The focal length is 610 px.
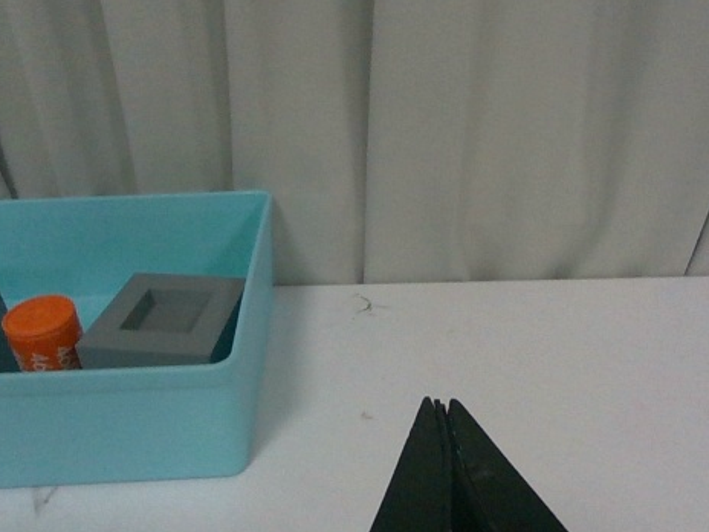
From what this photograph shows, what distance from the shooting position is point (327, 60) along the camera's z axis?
472 millimetres

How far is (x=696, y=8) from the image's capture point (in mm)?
436

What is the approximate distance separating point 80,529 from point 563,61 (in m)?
0.470

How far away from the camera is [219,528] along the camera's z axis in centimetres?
36.6

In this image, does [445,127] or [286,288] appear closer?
[445,127]

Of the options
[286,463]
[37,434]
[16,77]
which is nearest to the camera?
[37,434]

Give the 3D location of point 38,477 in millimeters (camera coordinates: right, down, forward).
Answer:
(-201, 135, 387)

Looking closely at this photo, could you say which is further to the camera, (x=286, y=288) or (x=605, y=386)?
(x=286, y=288)

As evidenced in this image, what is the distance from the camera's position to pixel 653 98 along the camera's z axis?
1.567 feet

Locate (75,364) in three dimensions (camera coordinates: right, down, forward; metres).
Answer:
(-0.195, 0.069, 0.427)

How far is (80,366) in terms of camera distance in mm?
431

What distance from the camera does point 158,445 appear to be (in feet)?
1.226

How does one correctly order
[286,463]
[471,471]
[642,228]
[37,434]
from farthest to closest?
1. [642,228]
2. [286,463]
3. [37,434]
4. [471,471]

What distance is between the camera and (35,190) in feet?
1.783

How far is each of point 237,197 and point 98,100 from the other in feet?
0.443

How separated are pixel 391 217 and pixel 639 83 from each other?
228mm

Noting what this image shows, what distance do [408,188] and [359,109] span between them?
0.262ft

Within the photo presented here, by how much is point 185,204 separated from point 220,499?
258 millimetres

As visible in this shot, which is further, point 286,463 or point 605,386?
point 605,386

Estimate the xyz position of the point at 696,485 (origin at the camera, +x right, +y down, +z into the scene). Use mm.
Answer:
(223, 143, 386)

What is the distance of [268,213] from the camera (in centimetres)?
51.3

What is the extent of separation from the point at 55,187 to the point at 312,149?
23.1cm

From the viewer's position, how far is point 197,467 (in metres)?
0.389
